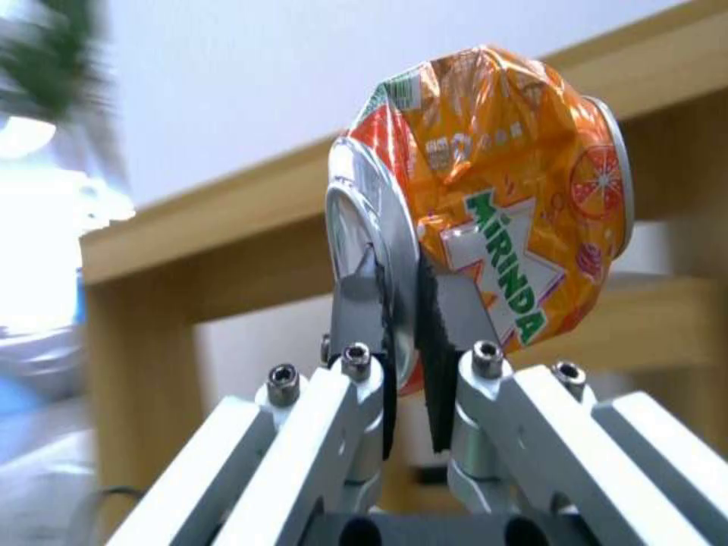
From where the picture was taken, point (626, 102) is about 0.535m away.
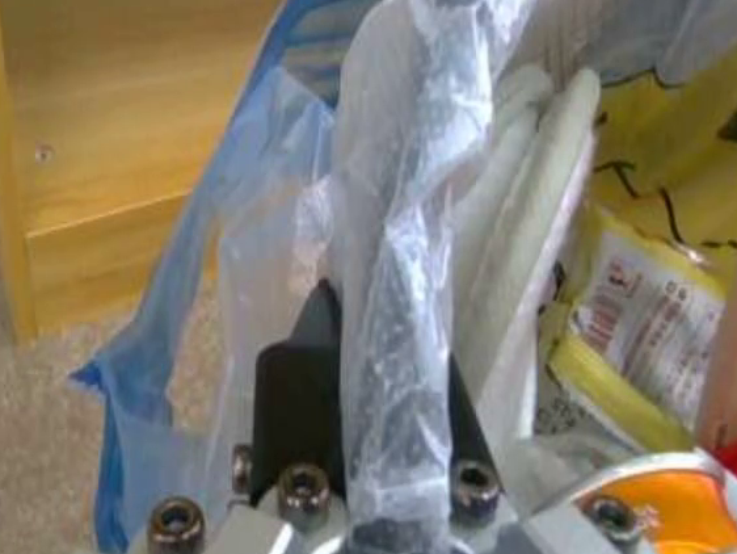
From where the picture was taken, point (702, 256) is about 0.202m away.
